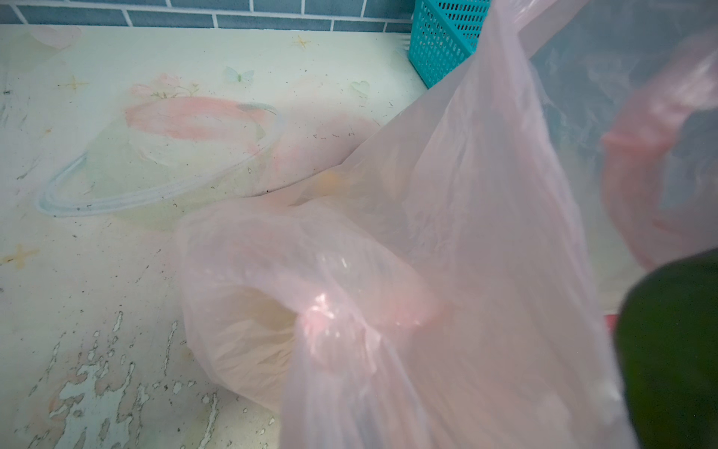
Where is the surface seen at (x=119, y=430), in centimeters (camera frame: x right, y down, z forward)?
(-18.2, 13.6, 19.7)

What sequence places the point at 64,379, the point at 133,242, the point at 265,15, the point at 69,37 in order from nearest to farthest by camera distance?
the point at 64,379
the point at 133,242
the point at 69,37
the point at 265,15

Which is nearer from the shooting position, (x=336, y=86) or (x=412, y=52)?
(x=336, y=86)

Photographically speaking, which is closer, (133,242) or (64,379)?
(64,379)

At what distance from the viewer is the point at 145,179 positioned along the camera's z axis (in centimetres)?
28.5

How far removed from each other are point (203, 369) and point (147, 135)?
27.1cm

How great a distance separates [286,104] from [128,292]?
0.990 ft

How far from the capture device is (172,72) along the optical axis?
14.16 inches

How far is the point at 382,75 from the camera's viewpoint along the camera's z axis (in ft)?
1.522

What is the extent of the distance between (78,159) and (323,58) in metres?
0.374

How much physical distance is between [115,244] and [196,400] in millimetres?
166

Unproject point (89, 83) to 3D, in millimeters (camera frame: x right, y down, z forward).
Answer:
(-333, -195, 323)

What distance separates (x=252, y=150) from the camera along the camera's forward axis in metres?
0.332

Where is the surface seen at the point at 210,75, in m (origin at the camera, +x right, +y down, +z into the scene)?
(-0.207, -0.236, 0.374)

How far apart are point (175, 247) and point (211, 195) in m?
0.068

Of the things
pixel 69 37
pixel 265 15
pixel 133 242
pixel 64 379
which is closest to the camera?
pixel 64 379

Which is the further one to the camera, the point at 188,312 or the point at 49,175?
the point at 49,175

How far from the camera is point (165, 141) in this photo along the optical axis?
1.019 feet

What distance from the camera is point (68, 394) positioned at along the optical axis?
0.654ft

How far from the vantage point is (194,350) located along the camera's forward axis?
0.228 meters

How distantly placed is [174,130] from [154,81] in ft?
0.300

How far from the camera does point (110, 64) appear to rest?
34.2 cm

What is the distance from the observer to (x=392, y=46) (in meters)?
0.513
